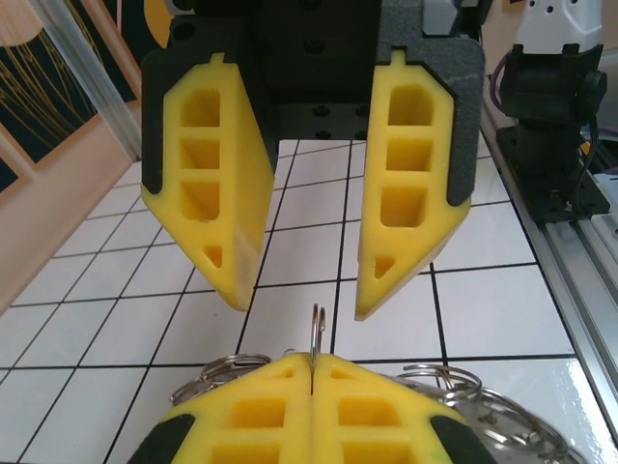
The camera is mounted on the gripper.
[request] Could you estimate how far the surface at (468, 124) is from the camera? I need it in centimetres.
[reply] 9 centimetres.
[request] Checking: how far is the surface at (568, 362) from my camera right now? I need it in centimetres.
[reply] It's about 30 centimetres away.
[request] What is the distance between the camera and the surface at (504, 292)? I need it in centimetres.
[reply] The camera is 36 centimetres from the surface at (504, 292).
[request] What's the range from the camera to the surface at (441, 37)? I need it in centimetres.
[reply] Approximately 9 centimetres.
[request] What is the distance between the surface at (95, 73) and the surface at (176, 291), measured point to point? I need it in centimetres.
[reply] About 58 centimetres apart.
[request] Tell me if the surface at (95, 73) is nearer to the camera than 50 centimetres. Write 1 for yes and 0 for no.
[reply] 0
